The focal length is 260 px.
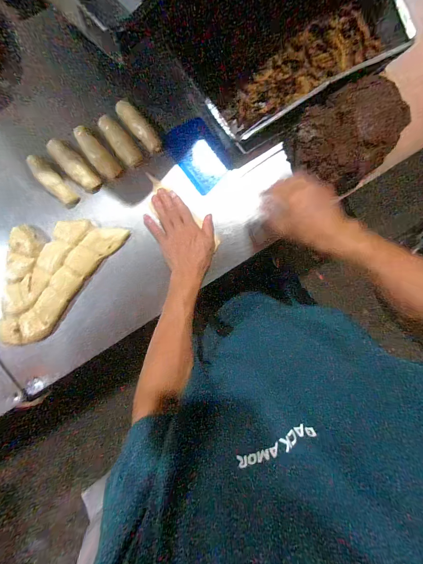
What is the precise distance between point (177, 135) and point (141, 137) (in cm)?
6.5

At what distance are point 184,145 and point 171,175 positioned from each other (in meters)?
0.06

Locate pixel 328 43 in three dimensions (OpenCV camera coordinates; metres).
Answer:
(0.206, -0.420, 0.451)

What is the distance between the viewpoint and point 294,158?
1.586 feet

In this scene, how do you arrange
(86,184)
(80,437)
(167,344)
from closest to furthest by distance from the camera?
(167,344) → (86,184) → (80,437)

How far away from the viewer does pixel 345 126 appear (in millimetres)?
454

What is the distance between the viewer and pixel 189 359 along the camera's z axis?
1.340ft

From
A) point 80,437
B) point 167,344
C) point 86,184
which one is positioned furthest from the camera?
point 80,437

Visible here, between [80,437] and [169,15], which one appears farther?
[80,437]

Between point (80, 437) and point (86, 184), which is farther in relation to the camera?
point (80, 437)

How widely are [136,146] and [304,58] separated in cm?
33.6

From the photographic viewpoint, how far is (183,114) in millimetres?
470

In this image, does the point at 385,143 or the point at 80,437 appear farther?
the point at 80,437

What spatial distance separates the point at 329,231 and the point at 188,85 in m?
0.36

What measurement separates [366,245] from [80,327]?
20.39 inches

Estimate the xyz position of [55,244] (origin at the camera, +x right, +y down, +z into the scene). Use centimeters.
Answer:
(-28.4, -6.9, 47.3)

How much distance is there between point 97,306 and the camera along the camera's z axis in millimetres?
523

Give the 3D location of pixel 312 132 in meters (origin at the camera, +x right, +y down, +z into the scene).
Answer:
(0.178, -0.265, 0.456)

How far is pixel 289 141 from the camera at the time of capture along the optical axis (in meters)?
0.47

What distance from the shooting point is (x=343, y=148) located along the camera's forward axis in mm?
466

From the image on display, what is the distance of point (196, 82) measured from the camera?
0.45m

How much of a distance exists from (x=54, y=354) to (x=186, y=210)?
384mm

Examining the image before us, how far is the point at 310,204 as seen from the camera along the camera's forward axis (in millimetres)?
348
